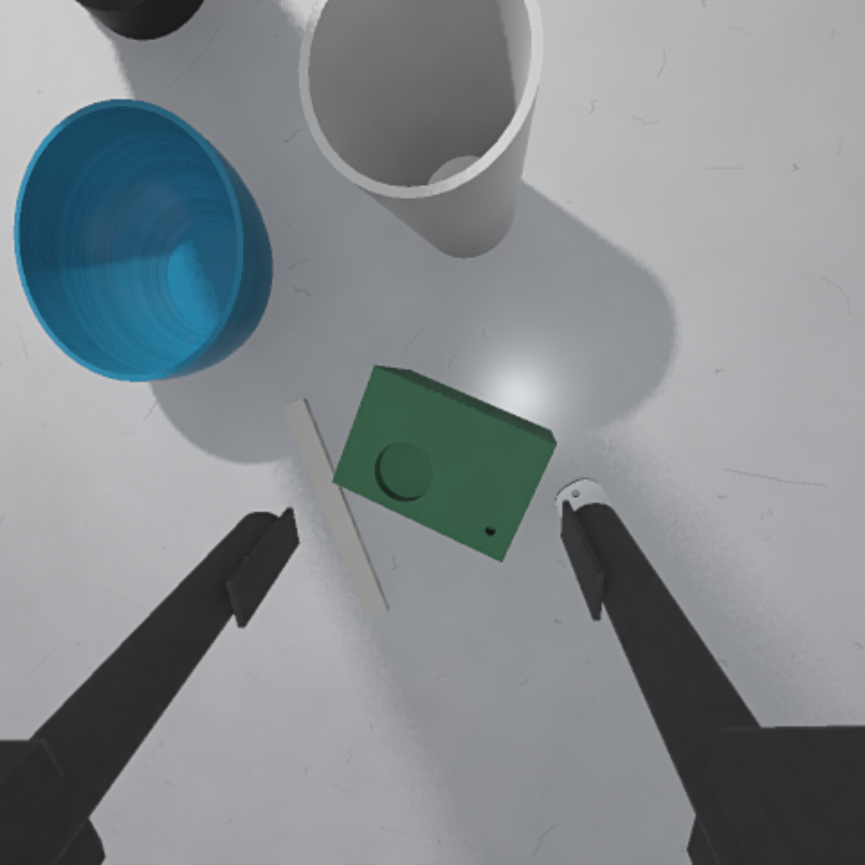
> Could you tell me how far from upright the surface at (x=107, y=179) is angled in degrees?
roughly 23°
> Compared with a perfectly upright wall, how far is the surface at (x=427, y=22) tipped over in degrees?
roughly 7°
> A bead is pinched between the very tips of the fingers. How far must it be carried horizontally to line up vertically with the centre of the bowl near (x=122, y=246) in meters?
roughly 0.17 metres
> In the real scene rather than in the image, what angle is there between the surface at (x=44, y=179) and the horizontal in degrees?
roughly 87°
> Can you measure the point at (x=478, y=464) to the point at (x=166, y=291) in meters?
roughly 0.20 metres
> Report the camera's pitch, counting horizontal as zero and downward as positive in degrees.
roughly 75°
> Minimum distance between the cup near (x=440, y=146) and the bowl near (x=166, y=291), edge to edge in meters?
roughly 0.05 metres
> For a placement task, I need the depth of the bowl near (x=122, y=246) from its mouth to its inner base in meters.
roughly 0.05 metres
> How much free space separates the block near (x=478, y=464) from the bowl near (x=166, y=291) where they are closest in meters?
roughly 0.06 metres
